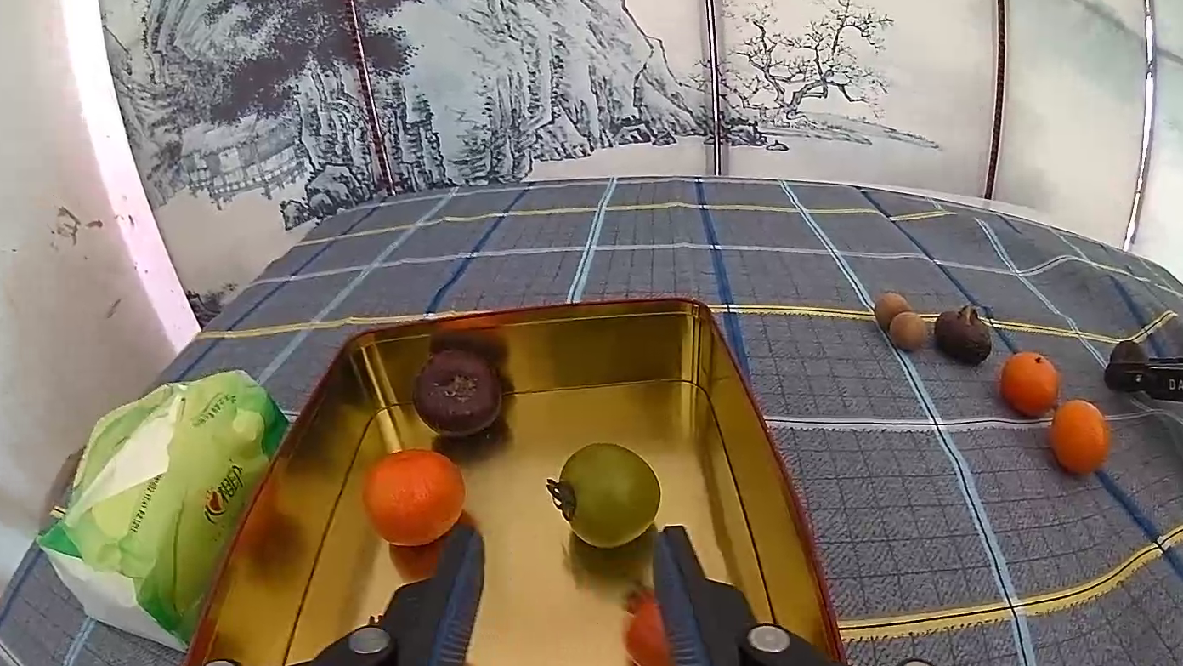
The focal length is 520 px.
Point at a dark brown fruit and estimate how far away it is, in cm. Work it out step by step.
Pixel: (456, 390)
Edge pixels: (413, 393), (501, 393)
Span in the image = 501 − 413 = 88 px
Real span ≈ 4.2 cm
Depth = focal length × real span ÷ span in the image = 520 × 4.2 ÷ 88 = 24.8 cm
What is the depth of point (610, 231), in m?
0.444
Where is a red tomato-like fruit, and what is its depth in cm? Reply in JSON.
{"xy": [646, 640], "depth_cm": 13.4}
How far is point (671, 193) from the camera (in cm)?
52.5
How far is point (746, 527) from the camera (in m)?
0.188
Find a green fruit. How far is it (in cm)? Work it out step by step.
Pixel: (608, 494)
Edge pixels: (580, 449), (635, 537)
Span in the image = √((635 − 580)² + (537 − 449)²) = 104 px
Real span ≈ 3.7 cm
Depth = focal length × real span ÷ span in the image = 520 × 3.7 ÷ 104 = 18.5 cm
